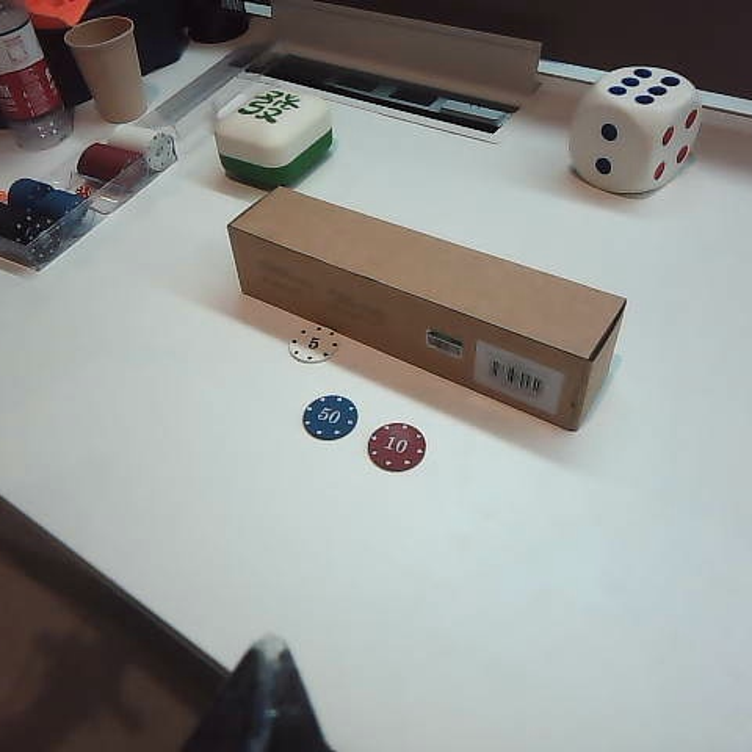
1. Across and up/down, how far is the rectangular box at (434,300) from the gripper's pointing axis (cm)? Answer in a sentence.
Aligning the claw with the rectangular box at (434,300) in the gripper's own frame takes 6.7 centimeters right and 12.3 centimeters down.
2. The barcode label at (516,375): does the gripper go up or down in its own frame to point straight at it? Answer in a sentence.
For pointing at the barcode label at (516,375), the required vertical shift in the tool frame is down.
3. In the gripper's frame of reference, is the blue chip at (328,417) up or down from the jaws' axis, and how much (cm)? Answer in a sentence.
The TCP, moving up or down in the tool frame to center on the blue chip at (328,417), needs to go 20.4 centimeters down.
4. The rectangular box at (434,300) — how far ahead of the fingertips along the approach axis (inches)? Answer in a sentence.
Counting only the direction the gripper points, the rectangular box at (434,300) is ahead of the jaw tips by 14.5 inches.
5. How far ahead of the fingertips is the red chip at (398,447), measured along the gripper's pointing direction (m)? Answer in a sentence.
In the gripper's forward direction, the gap from the tips to the red chip at (398,447) measures 0.317 meters.
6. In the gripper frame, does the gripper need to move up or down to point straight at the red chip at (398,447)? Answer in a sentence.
In the gripper's frame, the vertical direction toward the red chip at (398,447) is down.
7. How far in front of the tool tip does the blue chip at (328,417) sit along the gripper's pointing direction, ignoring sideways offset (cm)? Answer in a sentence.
The along-axis distance from the fingertips to the blue chip at (328,417) works out to 34.5 centimeters.
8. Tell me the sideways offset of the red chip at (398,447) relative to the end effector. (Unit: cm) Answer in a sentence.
Taken left-right from the claw, the red chip at (398,447) is located 4.5 centimeters right.
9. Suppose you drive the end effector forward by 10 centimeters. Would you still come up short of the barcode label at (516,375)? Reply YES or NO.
YES
